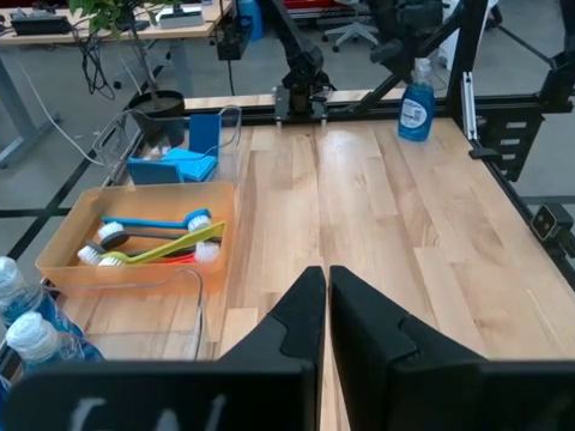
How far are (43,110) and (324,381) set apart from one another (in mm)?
3473

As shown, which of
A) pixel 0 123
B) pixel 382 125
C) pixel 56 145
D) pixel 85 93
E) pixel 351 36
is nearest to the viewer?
pixel 382 125

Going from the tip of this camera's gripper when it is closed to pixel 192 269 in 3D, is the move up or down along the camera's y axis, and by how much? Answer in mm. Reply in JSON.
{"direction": "down", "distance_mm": 54}

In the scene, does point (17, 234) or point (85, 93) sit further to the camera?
point (85, 93)

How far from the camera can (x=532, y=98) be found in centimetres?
93.6

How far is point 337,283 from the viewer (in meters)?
0.092

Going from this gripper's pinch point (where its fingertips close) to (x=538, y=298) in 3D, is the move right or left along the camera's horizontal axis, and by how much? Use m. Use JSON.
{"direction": "right", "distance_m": 0.324}

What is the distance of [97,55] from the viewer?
11.336ft

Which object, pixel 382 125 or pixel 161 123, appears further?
pixel 382 125

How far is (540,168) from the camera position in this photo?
223.2 centimetres

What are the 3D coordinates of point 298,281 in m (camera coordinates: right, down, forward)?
(0.003, 0.016, 0.091)

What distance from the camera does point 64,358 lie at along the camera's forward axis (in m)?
0.345

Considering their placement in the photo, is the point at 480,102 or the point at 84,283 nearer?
the point at 84,283

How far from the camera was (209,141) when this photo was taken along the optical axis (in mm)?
775

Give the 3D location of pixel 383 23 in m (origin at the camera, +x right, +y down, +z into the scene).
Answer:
(0.184, -0.367, 0.737)

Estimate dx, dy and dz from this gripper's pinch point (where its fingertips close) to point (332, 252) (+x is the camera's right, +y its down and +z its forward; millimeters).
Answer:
(58, 36, 490)

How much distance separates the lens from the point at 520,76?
10.679 ft

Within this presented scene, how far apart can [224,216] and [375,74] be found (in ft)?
10.717

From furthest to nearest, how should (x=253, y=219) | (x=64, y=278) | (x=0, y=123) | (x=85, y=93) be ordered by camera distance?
(x=85, y=93) → (x=0, y=123) → (x=253, y=219) → (x=64, y=278)

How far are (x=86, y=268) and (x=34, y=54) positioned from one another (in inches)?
188.70

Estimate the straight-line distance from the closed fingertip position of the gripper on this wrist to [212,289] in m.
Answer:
0.464

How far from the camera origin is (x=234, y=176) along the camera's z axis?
0.778 metres

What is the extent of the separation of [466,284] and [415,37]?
495mm

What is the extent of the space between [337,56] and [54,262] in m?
3.899

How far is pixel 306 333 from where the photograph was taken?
67mm

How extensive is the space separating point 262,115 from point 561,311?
72.9 centimetres

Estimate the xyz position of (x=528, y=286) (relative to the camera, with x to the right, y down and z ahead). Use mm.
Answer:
(332, 98, 524)
